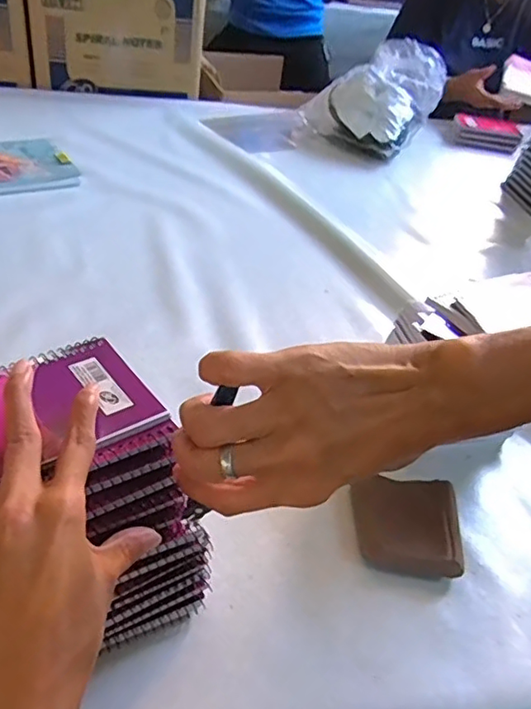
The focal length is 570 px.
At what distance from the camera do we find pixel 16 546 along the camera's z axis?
23.7 centimetres

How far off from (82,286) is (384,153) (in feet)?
2.378

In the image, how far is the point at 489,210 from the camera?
109.8 centimetres

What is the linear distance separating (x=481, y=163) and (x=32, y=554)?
4.329 feet

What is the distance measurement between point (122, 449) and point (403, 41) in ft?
4.024

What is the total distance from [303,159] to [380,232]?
298 mm

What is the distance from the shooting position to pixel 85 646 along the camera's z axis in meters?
0.231

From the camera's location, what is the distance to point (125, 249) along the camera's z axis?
0.770m

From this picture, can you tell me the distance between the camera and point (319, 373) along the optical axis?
0.258 meters

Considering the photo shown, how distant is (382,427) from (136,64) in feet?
4.037

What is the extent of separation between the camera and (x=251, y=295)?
2.441 ft

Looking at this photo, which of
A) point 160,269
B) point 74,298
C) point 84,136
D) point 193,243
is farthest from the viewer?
point 84,136

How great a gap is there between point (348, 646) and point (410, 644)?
0.046m

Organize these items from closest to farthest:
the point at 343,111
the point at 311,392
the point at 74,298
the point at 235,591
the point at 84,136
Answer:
1. the point at 311,392
2. the point at 235,591
3. the point at 74,298
4. the point at 84,136
5. the point at 343,111

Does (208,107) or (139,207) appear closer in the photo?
(139,207)

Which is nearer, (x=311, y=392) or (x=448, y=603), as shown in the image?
(x=311, y=392)

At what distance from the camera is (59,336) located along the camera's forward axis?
2.014ft

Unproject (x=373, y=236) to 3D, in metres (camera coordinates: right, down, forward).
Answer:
(0.166, -0.179, 0.932)

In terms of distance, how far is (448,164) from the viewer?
50.51 inches

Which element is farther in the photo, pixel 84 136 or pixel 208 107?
pixel 208 107

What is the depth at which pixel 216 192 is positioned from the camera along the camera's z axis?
3.153 ft

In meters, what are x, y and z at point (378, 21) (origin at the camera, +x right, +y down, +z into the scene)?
(0.445, -1.324, 2.523)

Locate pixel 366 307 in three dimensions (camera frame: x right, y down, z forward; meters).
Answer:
(0.129, -0.058, 0.765)
